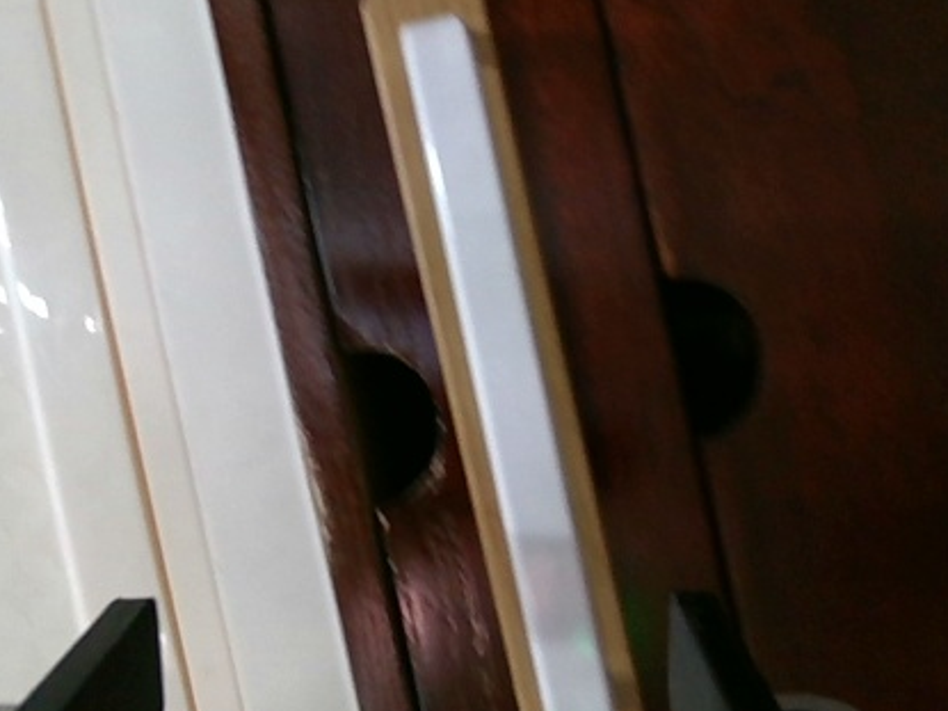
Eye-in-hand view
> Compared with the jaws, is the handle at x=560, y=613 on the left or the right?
Confirmed: right.
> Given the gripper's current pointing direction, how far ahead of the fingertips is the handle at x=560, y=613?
The handle at x=560, y=613 is 2.0 centimetres ahead.
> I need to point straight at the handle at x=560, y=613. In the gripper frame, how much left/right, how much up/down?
It's 3.1 centimetres right and 2.1 centimetres down.
